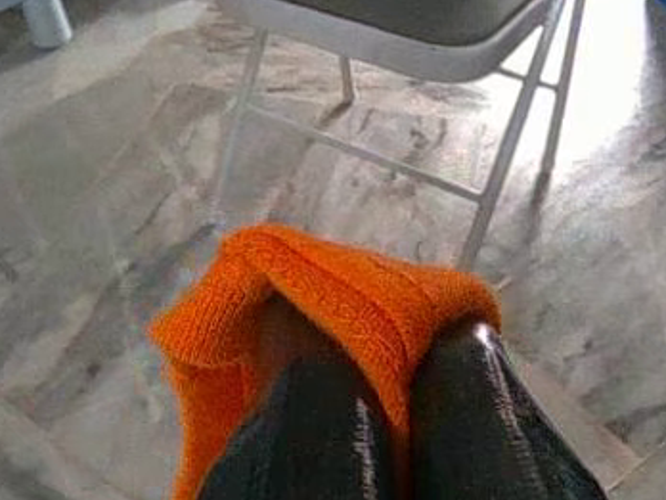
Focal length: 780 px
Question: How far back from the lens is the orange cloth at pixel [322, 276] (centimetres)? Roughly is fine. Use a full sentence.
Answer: Relative to the camera, the orange cloth at pixel [322, 276] sits at a depth of 8 centimetres.

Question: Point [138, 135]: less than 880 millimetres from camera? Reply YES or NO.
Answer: NO.

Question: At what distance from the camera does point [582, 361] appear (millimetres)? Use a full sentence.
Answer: The distance between the lens and point [582, 361] is 980 millimetres.

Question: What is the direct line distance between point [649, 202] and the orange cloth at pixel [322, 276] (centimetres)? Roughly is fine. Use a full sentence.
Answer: The distance from point [649, 202] to the orange cloth at pixel [322, 276] is 121 centimetres.

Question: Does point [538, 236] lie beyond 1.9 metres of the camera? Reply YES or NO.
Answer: NO.

